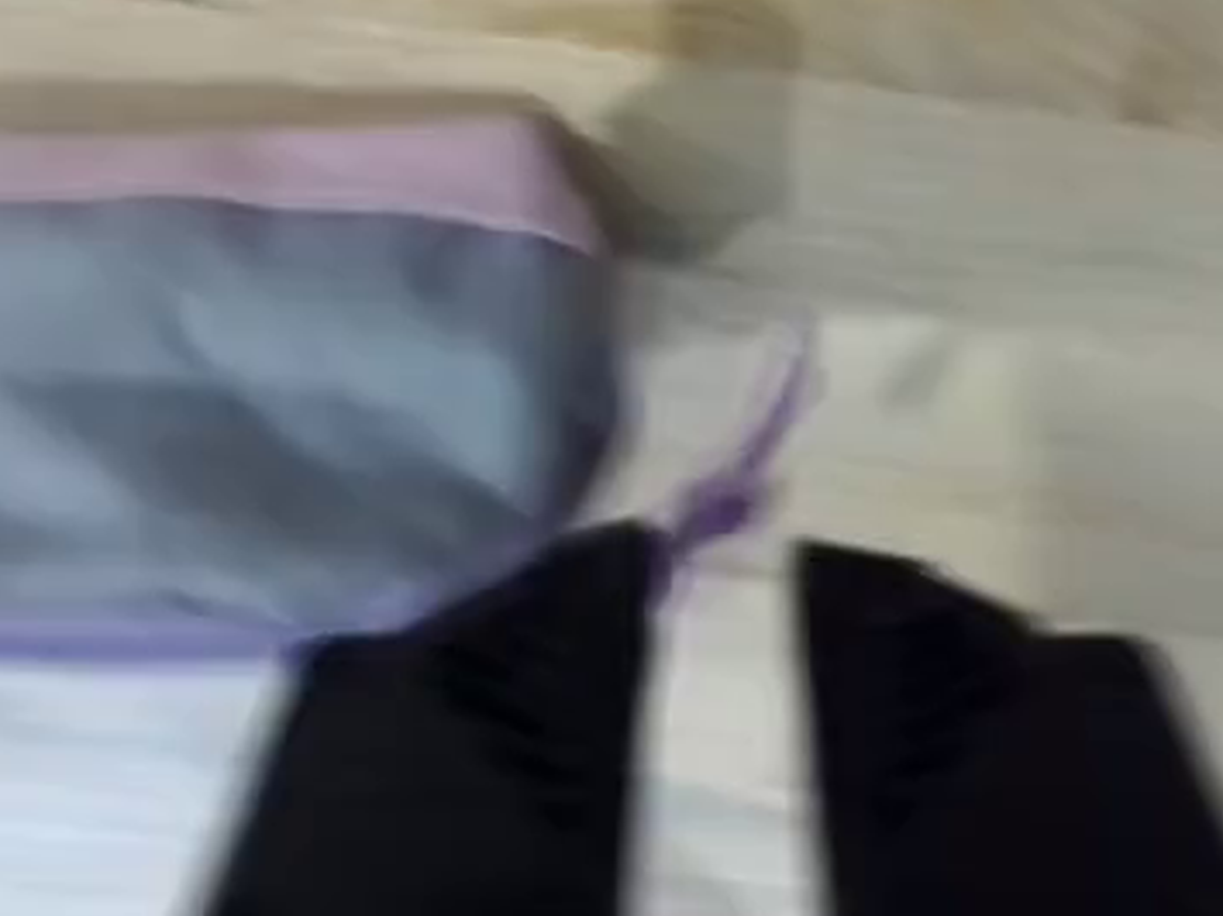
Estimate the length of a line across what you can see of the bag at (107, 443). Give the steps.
Physical span ~ 9.5 cm
Edge pixels: (100, 137), (112, 657)
Span in the image = sqrt((112 - 100)**2 + (657 - 137)**2) = 520 px
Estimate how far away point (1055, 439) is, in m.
0.283
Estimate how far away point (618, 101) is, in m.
0.233
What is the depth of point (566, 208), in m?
0.229
